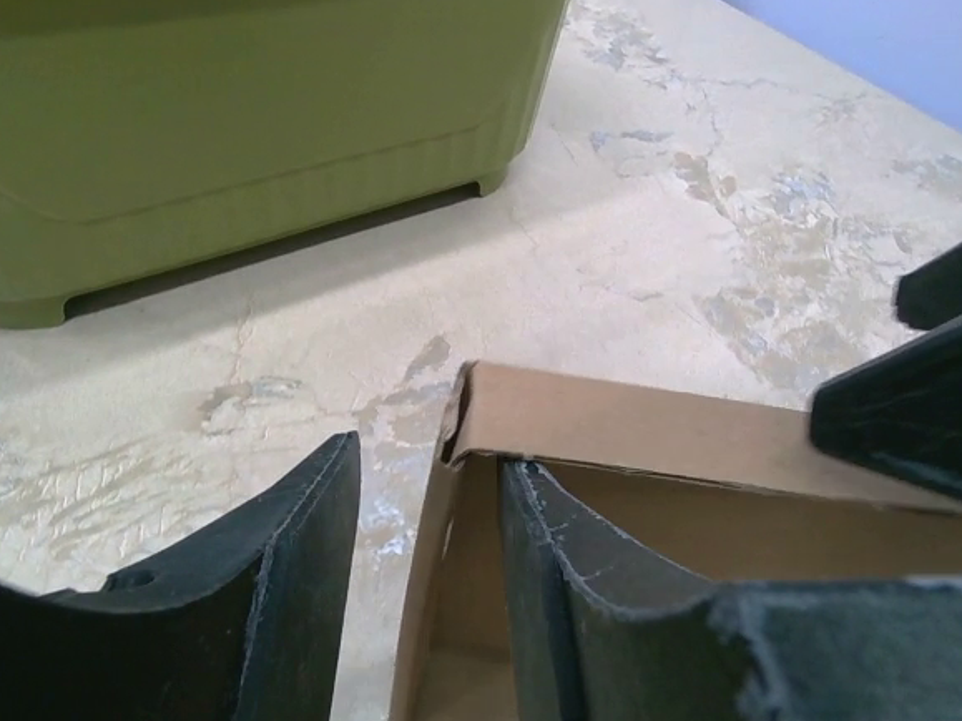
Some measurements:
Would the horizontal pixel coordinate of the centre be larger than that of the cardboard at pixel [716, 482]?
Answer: No
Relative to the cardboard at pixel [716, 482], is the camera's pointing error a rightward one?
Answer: No
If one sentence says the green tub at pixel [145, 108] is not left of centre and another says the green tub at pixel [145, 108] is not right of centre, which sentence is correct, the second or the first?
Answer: The second
